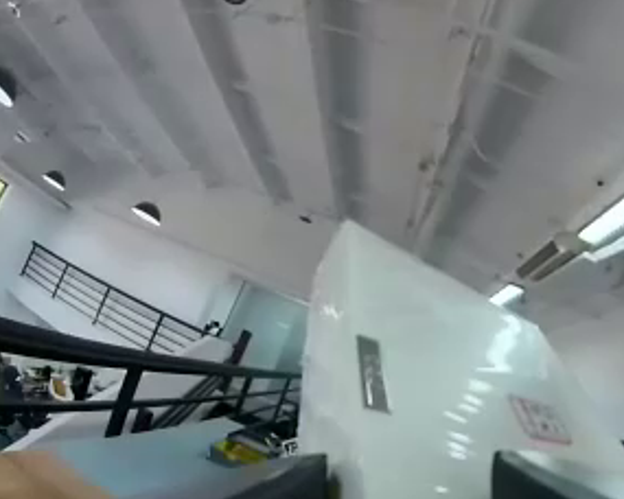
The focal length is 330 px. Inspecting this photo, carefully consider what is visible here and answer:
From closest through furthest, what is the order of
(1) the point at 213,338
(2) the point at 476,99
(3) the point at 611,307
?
(2) the point at 476,99 → (3) the point at 611,307 → (1) the point at 213,338

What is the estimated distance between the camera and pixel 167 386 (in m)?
3.66

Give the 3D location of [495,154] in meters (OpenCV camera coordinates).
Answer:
(1.644, -0.935, 2.718)

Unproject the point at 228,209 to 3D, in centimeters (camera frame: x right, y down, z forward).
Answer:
(-162.5, -79.2, 665.7)

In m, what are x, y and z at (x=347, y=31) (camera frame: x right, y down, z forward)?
(0.181, -1.605, 2.262)

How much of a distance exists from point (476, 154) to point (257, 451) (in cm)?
298.7

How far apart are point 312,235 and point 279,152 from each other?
1865 millimetres

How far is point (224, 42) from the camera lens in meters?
3.42

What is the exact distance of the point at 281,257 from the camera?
6.29m

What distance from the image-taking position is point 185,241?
6583 millimetres

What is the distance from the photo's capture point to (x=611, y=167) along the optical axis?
199.4 cm

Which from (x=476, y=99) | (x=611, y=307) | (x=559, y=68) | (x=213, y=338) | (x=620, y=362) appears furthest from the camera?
(x=213, y=338)

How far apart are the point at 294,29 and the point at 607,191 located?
3.16 meters

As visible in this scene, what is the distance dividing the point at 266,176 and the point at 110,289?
3.80 metres

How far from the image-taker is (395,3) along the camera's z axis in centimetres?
210.6

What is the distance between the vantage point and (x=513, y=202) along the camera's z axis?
310.0 centimetres

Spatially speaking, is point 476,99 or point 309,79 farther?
point 309,79

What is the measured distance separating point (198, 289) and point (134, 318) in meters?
1.35

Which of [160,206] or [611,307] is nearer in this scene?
[611,307]

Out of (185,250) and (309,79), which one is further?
(185,250)

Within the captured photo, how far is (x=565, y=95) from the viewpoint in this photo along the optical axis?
1.84m

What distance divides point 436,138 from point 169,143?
438.8 cm

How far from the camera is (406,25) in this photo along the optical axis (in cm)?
223.1
